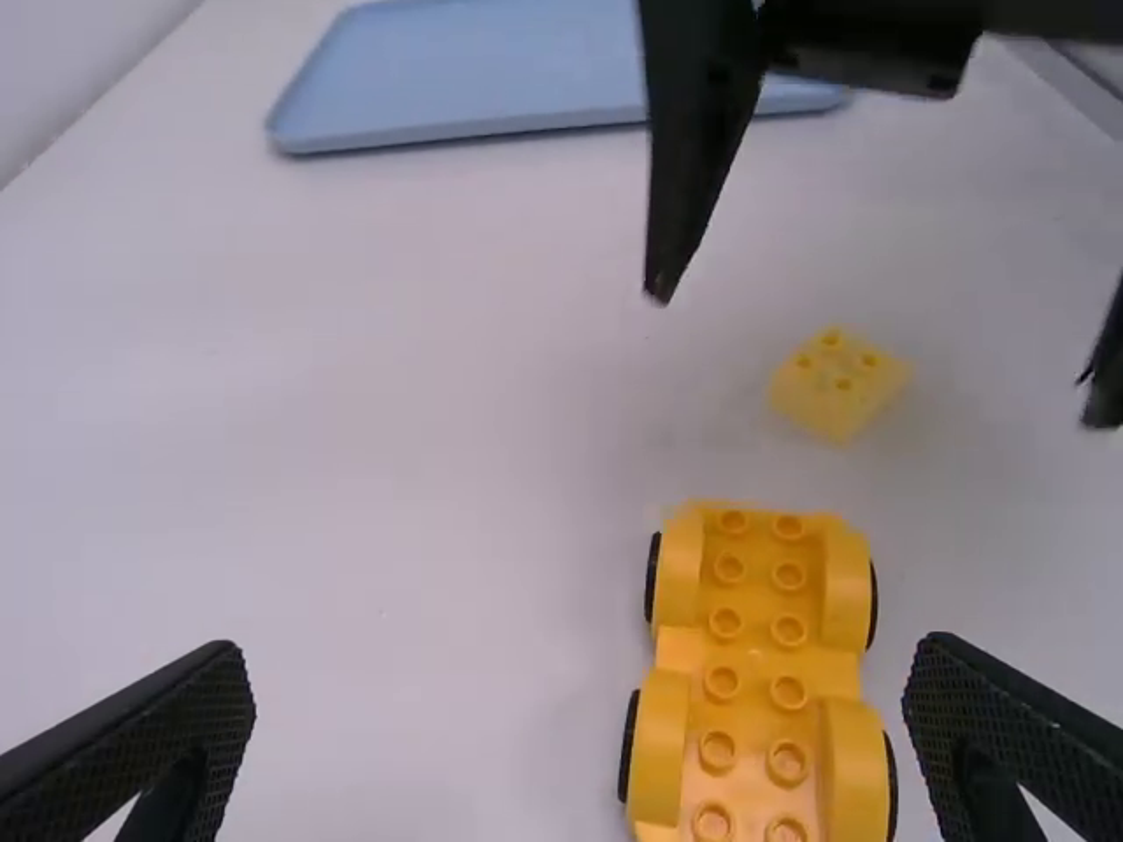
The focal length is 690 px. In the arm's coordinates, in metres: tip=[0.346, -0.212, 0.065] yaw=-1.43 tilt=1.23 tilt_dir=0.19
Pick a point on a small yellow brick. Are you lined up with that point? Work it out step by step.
Small yellow brick: pixel (837, 383)
Where the gripper would land if it went straight down: (632, 825)
Error right in the image ≈ 0.081 m
Error up in the image ≈ 0.135 m
Image right, in the arm's axes = (cos(yaw), sin(yaw)) = (cos(-1.43), sin(-1.43)) = (0.140, -0.990)
Image up, in the arm's axes = (-sin(yaw), cos(yaw)) = (0.990, 0.140)
Move = error right × image right + error up × image up = 0.081 × (0.140, -0.990) + 0.135 × (0.990, 0.140) = (0.145, -0.061) m
Goal = tip + move = (0.346, -0.212) + (0.145, -0.061) = (0.491, -0.273) m
Length of the move = √(0.145² + (-0.061)²) = 0.157 m
Lined up (within 0.02 m)? 0.157 ≥ 0.02, so no
